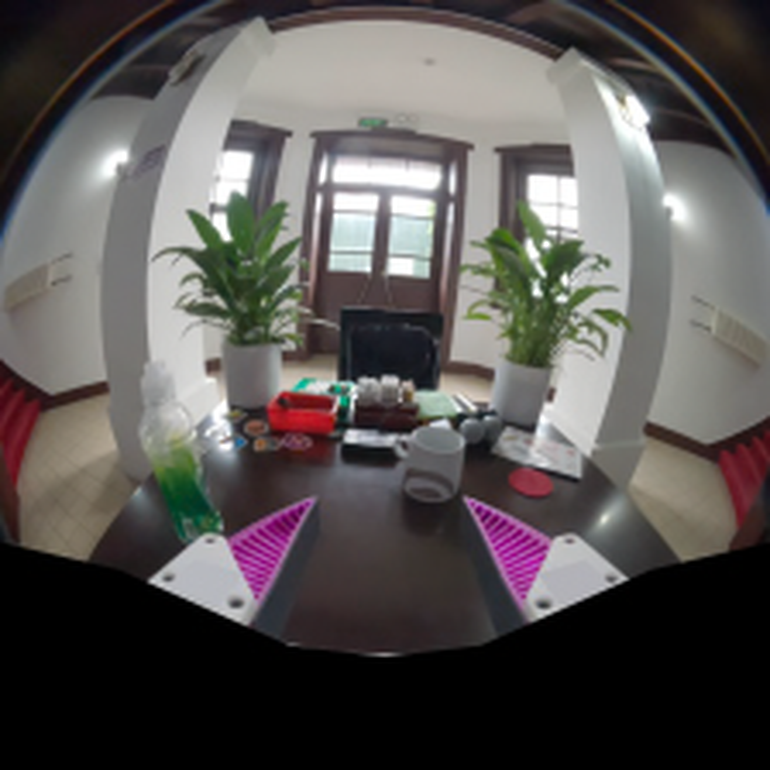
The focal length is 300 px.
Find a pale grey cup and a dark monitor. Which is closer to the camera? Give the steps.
Pale grey cup: at (431, 465), depth ≈ 40.7 cm
Dark monitor: at (386, 348), depth ≈ 111.9 cm
Comparison: 40.7 < 111.9
Closer to the camera: pale grey cup
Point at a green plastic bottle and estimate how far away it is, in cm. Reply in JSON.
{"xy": [180, 476], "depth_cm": 22.4}
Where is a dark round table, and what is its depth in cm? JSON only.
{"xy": [362, 568], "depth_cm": 30.1}
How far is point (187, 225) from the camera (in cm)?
92.7
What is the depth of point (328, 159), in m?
2.938
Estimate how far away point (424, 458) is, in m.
0.407
